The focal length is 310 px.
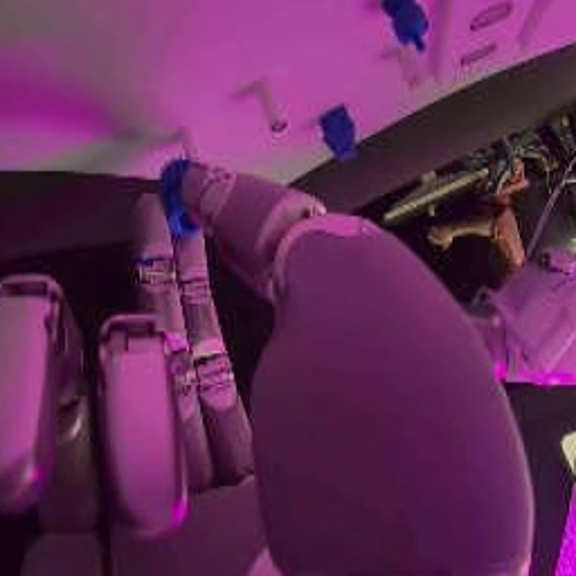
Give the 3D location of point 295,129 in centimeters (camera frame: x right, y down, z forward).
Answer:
(0.6, -8.4, 19.2)

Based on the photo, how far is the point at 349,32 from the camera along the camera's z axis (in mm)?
118

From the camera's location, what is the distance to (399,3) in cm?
10.2

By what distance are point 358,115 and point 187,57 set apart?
146 mm

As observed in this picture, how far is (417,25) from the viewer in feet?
0.338

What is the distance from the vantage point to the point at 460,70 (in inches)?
6.71

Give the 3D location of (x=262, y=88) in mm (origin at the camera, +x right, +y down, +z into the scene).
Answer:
(-11, -76, 134)

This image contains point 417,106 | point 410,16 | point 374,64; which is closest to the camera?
point 410,16

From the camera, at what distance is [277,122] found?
0.131 metres

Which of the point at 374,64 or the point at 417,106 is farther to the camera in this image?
the point at 417,106

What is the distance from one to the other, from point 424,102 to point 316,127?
9.9 centimetres

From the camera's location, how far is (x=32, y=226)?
5.53 inches

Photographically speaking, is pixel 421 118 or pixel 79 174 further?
pixel 421 118

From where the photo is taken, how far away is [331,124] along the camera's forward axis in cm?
18.8

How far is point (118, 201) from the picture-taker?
0.176 meters

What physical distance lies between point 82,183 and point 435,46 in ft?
0.652

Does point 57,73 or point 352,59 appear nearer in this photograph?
point 57,73

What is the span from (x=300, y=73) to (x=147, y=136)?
0.250 ft

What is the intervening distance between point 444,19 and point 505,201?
1.600 metres

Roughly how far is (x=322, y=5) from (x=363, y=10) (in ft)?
0.068

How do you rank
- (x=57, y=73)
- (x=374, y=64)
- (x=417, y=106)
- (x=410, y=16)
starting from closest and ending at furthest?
(x=57, y=73)
(x=410, y=16)
(x=374, y=64)
(x=417, y=106)

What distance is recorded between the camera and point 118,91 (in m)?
0.093

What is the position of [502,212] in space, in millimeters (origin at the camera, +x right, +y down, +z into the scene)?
(1075, -310, 1312)
